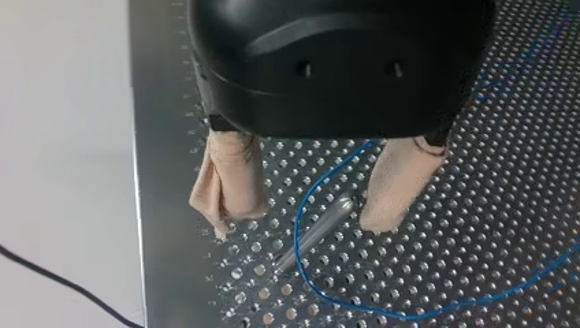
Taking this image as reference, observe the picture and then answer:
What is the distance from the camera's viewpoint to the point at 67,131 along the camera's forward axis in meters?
0.369

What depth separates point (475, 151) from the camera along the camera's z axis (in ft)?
1.611

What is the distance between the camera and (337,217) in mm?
241

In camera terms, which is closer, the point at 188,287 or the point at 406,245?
the point at 188,287

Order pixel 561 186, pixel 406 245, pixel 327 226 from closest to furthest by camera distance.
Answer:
pixel 327 226 < pixel 406 245 < pixel 561 186

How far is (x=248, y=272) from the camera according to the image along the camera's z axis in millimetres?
354

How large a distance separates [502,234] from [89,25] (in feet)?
1.588

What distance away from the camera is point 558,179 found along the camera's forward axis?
20.06 inches

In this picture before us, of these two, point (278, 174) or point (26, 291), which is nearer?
point (26, 291)

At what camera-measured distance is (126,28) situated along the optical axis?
43.5 cm

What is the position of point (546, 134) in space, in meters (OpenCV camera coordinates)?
(0.326, -0.055, 0.540)

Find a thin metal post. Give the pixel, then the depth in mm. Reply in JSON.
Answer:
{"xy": [315, 228], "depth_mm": 270}

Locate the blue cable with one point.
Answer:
[413,317]

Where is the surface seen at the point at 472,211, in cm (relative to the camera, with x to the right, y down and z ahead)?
(19.2, 3.7, 45.1)

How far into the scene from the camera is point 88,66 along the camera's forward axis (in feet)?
1.324

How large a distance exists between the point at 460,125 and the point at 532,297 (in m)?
0.206

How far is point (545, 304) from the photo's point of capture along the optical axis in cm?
42.7

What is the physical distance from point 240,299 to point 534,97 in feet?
1.573

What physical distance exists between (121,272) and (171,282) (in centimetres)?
4.0
